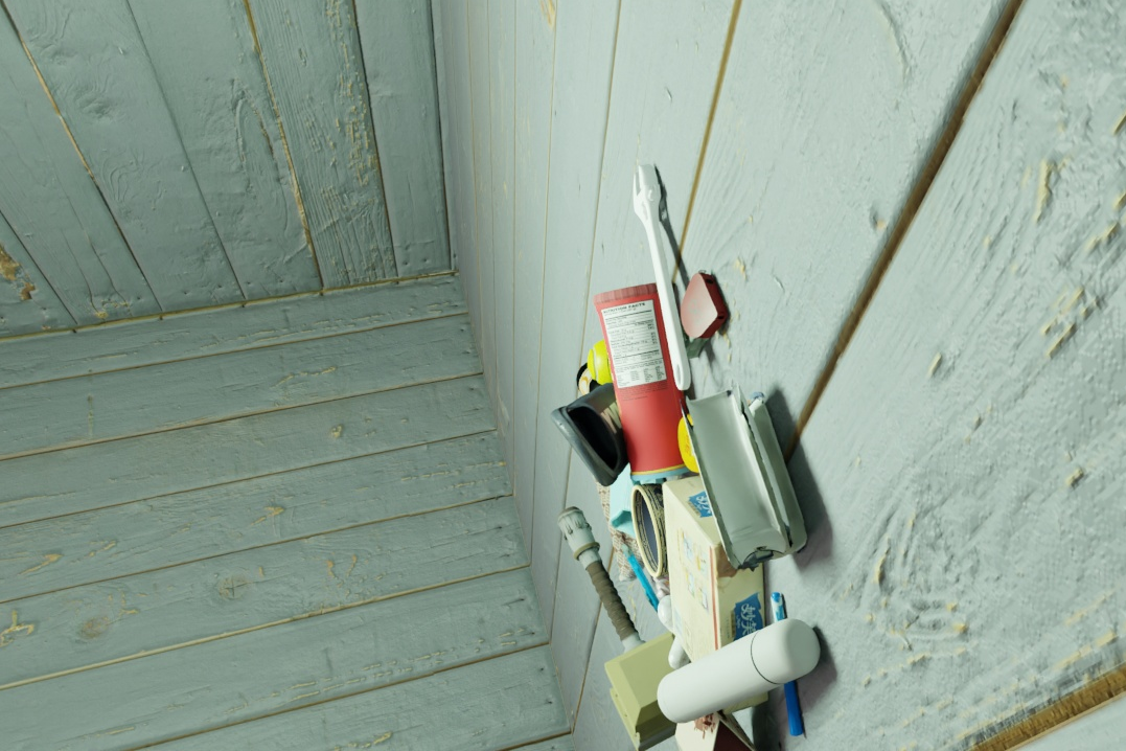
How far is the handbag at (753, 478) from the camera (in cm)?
87.9
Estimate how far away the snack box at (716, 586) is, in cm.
103.5
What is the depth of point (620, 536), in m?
1.40
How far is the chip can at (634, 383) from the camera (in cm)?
109.1
